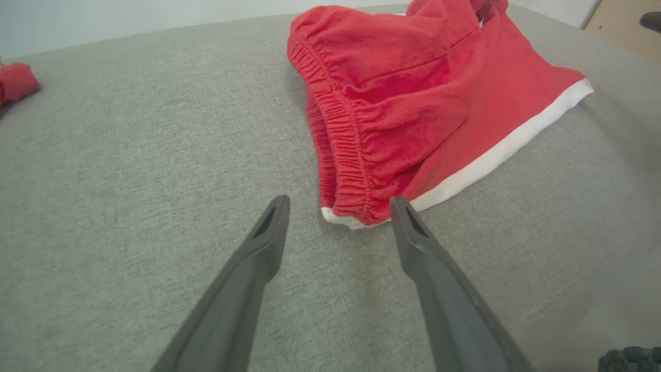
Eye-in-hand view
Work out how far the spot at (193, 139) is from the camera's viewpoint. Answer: 0.163 m
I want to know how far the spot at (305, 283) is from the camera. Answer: 0.120 m
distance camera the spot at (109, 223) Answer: 0.127 m
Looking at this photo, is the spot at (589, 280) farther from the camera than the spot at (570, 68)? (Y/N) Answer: N
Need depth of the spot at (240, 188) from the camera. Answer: 0.145 m
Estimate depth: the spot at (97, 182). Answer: 0.140 m
